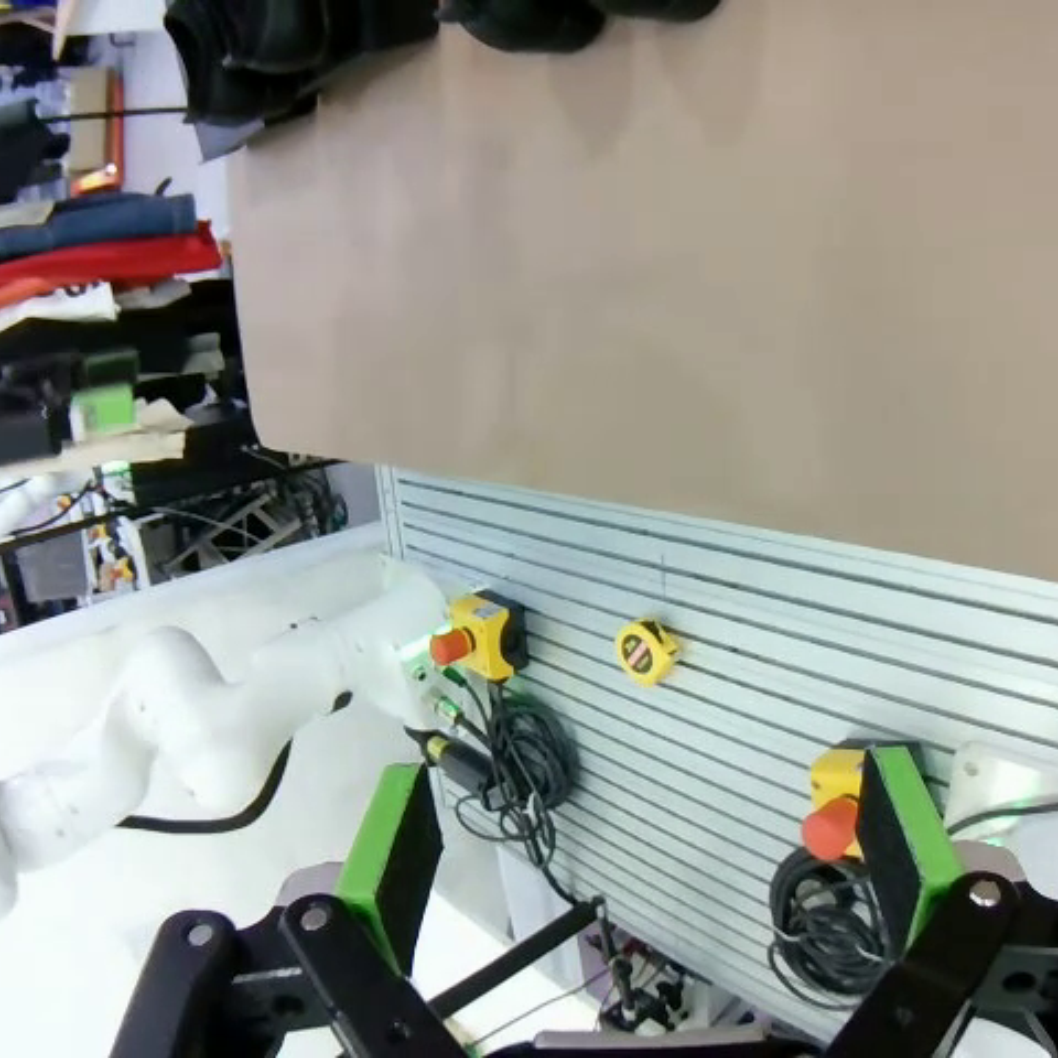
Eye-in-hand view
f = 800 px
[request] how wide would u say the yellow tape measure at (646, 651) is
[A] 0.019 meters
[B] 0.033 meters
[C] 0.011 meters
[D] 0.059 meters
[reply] [D] 0.059 meters
